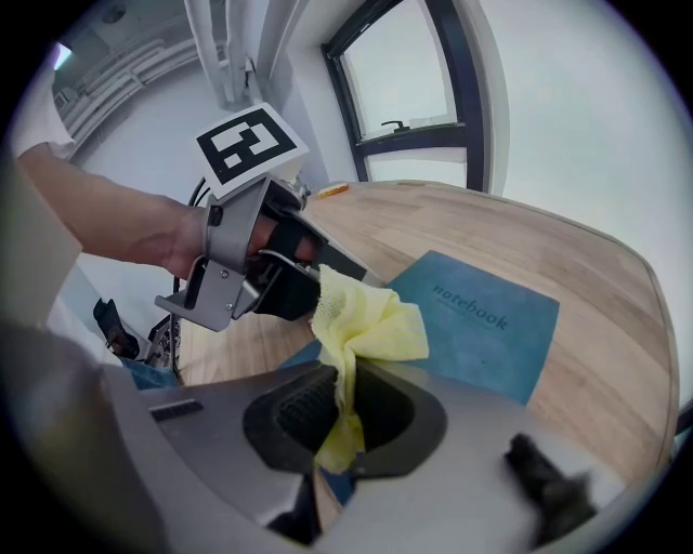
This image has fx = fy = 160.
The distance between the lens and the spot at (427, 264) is 17.3 cm.
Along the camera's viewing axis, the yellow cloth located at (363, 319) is 10.6 cm out.
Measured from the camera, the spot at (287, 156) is 8.1 cm away.
